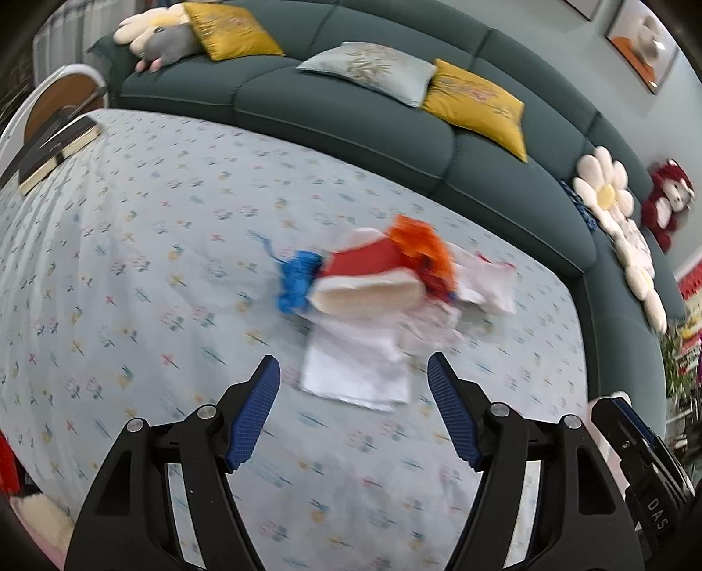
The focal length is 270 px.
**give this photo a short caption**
crumpled items on a patterned tablecloth

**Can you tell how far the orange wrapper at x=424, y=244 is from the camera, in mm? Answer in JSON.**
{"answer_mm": 196}

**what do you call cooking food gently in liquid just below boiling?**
simmering

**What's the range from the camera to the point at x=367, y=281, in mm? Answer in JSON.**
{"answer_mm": 205}

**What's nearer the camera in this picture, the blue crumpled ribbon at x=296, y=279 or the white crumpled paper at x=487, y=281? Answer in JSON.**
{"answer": "blue crumpled ribbon"}

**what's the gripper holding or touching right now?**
nothing

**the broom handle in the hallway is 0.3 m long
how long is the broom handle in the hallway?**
the broom handle is 0.3 m long.

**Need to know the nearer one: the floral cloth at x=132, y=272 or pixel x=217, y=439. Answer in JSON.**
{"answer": "pixel x=217, y=439"}

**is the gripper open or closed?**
open

